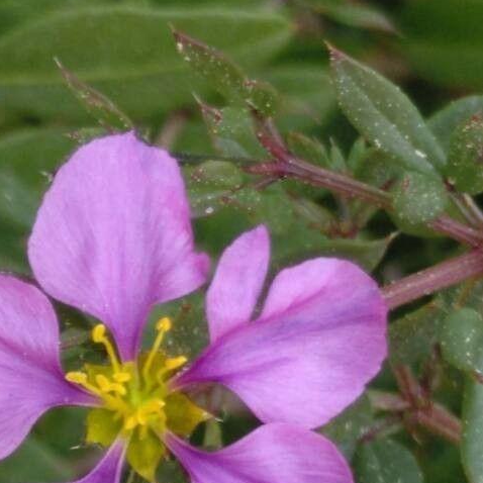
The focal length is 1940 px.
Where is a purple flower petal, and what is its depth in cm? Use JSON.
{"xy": [117, 234], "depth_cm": 10.9}
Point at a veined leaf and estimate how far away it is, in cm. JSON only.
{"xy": [112, 56], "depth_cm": 14.2}
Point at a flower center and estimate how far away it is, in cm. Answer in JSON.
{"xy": [136, 399], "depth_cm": 11.5}
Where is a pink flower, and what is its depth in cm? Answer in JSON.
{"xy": [138, 404], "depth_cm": 11.4}
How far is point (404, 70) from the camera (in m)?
0.188
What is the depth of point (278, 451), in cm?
10.6
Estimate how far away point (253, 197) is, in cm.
11.4
